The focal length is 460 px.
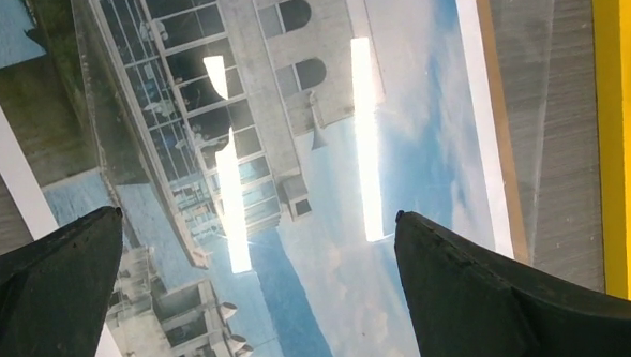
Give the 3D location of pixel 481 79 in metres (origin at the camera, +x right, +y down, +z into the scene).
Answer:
(0.110, -0.066, 0.321)

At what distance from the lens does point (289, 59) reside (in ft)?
0.877

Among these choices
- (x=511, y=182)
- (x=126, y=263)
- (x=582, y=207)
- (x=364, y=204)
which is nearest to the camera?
(x=126, y=263)

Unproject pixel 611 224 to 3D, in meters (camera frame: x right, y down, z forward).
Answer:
(0.234, 0.036, 0.397)

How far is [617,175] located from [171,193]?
0.331 metres

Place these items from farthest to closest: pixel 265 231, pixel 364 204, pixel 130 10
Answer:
1. pixel 364 204
2. pixel 265 231
3. pixel 130 10

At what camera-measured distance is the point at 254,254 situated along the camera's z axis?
0.293 meters

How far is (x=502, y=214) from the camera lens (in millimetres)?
359

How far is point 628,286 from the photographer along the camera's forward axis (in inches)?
16.26

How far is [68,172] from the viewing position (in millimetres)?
238

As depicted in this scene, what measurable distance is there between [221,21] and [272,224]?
126 mm

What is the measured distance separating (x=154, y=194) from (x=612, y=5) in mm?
327

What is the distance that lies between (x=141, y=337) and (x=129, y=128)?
0.131 metres

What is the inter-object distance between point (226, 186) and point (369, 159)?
94 mm

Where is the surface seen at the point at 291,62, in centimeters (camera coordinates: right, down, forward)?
(-1.4, -6.8, 26.8)

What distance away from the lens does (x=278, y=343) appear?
1.042 ft

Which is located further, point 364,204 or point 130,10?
point 364,204

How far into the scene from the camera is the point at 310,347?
0.328m

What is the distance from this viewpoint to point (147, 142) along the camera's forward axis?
24.9 centimetres

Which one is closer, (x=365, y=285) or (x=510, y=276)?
(x=510, y=276)

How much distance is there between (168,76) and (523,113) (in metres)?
0.247

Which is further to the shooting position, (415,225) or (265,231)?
(265,231)

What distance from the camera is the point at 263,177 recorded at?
28.1 centimetres
